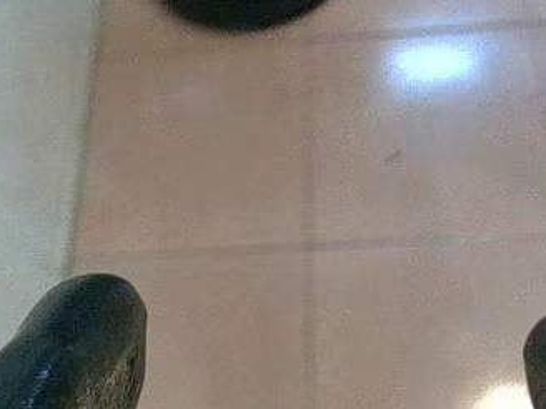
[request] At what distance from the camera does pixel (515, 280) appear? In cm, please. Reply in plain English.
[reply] Pixel (515, 280) is at a depth of 73.1 cm.
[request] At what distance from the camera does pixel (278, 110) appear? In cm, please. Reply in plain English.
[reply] Pixel (278, 110) is at a depth of 87.8 cm.
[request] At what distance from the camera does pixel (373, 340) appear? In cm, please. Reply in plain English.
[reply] Pixel (373, 340) is at a depth of 72.8 cm.
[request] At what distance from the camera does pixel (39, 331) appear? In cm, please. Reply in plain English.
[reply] Pixel (39, 331) is at a depth of 7.9 cm.
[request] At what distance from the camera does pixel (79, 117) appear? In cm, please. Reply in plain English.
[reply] Pixel (79, 117) is at a depth of 87.4 cm.
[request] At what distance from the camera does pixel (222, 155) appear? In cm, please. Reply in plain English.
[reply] Pixel (222, 155) is at a depth of 86.6 cm.
